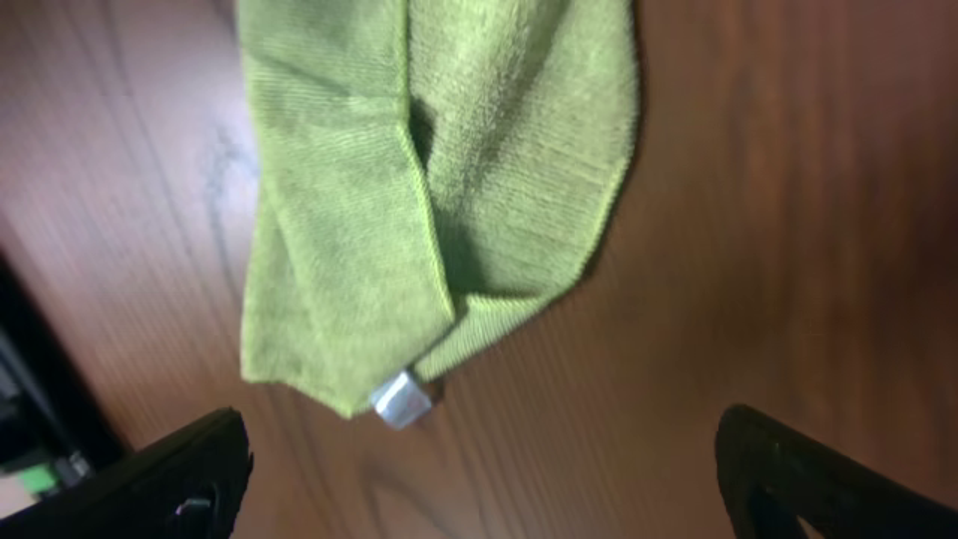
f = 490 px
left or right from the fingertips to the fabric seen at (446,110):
left
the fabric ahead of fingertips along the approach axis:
150 millimetres
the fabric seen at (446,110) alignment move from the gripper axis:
left: 13 millimetres and up: 46 millimetres
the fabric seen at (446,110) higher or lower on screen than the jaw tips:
higher
